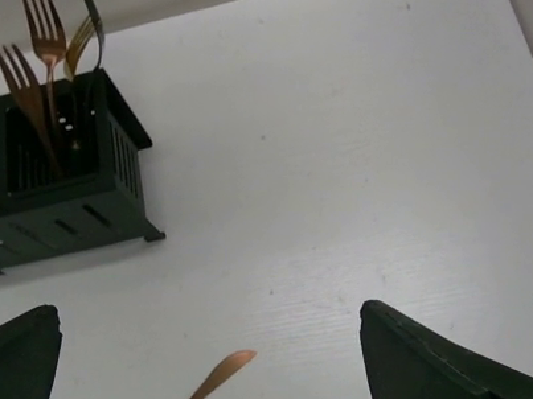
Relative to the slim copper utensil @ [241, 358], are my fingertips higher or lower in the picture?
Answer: Higher
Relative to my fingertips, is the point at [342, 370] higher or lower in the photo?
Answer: Lower
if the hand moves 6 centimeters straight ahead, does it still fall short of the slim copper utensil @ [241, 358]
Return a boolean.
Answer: True
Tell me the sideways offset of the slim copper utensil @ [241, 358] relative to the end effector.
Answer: Right 18 millimeters
